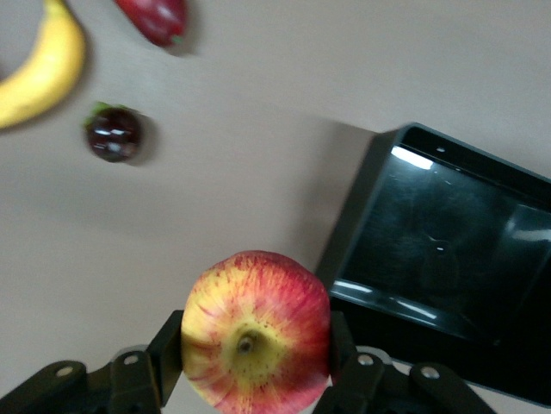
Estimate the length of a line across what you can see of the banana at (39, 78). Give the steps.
True span ≈ 13.3 cm
Opposite edges: (16, 123), (73, 17)
Span in the image = √((73 − 16)² + (123 − 17)²) = 120 px
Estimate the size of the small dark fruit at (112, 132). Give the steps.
True span ≈ 6.0 cm
Opposite edges: (108, 161), (116, 106)
Span in the image = √((116 − 108)² + (161 − 106)²) = 56 px
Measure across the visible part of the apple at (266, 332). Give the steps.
True span ≈ 6.1 cm
Opposite edges: (182, 332), (329, 332)
Span in the image = 329 − 182 = 147 px
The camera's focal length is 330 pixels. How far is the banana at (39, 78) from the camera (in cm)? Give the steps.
Depth = focal length × true span ÷ span in the image = 330 × 13.3 ÷ 120 = 36.6 cm
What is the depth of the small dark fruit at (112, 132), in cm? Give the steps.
Depth = focal length × true span ÷ span in the image = 330 × 6.0 ÷ 56 = 35.4 cm
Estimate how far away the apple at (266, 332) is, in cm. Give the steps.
Depth = focal length × true span ÷ span in the image = 330 × 6.1 ÷ 147 = 13.7 cm
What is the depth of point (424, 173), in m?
0.425
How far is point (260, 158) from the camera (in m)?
0.411
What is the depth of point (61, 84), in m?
0.358
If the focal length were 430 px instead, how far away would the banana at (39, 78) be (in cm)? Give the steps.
Depth = focal length × true span ÷ span in the image = 430 × 13.3 ÷ 120 = 47.7 cm
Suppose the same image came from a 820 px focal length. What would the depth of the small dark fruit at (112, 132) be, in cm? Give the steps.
Depth = focal length × true span ÷ span in the image = 820 × 6.0 ÷ 56 = 87.9 cm
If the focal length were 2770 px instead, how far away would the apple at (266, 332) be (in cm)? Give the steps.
Depth = focal length × true span ÷ span in the image = 2770 × 6.1 ÷ 147 = 114.9 cm
